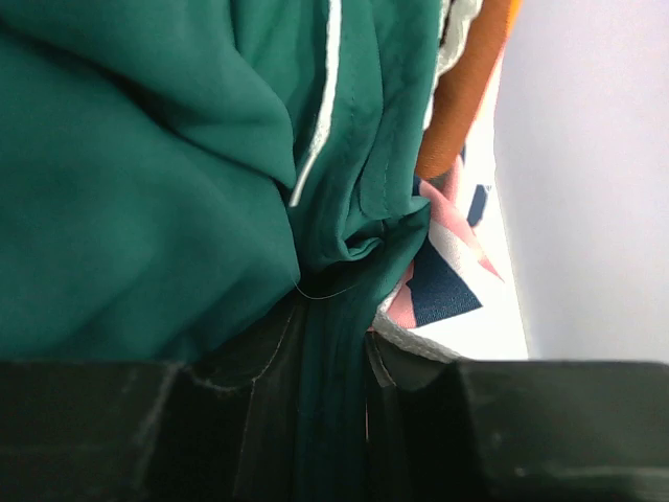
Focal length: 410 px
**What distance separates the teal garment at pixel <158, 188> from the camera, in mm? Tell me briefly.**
About 90 millimeters from the camera.

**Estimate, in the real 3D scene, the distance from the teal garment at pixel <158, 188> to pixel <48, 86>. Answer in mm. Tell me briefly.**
About 27 millimeters, straight-line.

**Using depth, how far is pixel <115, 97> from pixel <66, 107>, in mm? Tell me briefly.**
Roughly 9 millimeters in a straight line.

